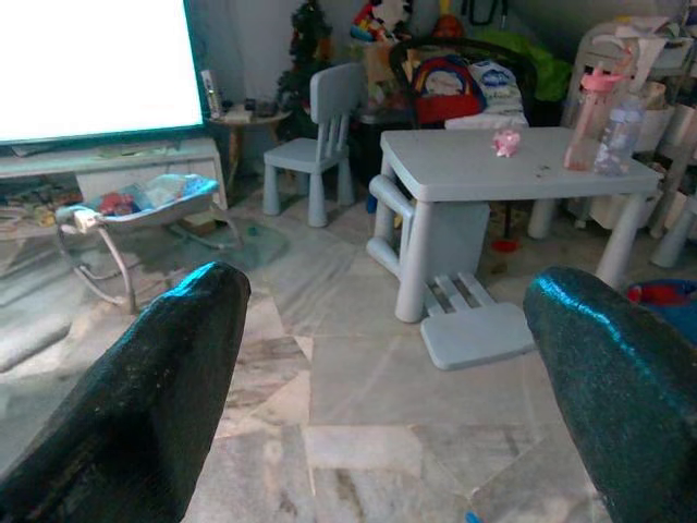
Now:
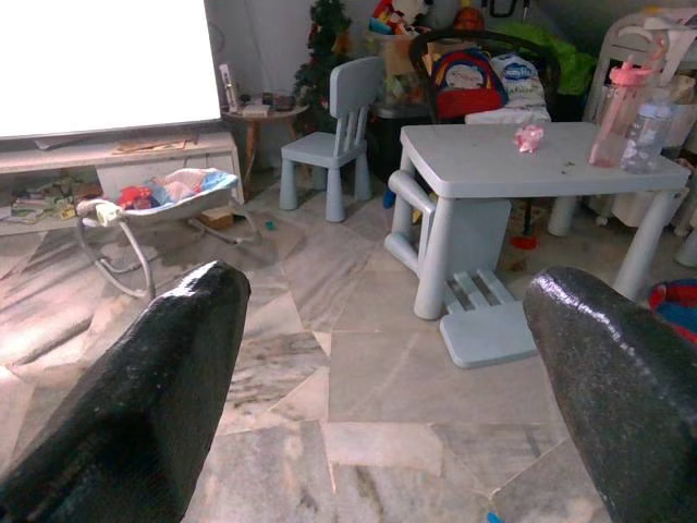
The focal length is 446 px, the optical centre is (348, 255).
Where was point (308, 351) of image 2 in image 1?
[290, 355]
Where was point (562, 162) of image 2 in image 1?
[538, 166]
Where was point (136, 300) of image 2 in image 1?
[116, 307]
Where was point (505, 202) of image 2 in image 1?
[484, 205]
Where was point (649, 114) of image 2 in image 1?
[619, 119]
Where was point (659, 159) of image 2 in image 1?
[630, 163]
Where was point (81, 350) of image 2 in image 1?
[59, 358]
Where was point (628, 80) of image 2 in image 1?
[599, 86]
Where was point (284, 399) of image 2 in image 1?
[265, 404]
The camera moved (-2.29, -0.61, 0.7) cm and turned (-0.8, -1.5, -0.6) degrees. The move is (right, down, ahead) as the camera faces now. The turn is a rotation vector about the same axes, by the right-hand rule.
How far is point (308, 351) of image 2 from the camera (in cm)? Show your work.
Same point in image 1: (290, 355)
Lens distortion: small
With the camera's turn undone = (290, 355) rotated by (0.8, 1.5, 0.6) degrees = (301, 348)
Shift in x = 301 - 308 = -7 px, too small to triangulate
Estimated depth: about 124.1 cm
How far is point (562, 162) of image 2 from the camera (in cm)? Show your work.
Same point in image 1: (538, 166)
Lens distortion: small
With the camera's turn undone = (538, 166) rotated by (0.8, 1.5, 0.6) degrees = (554, 161)
Shift in x = 554 - 562 = -8 px, too small to triangulate
Estimated depth: about 126.2 cm
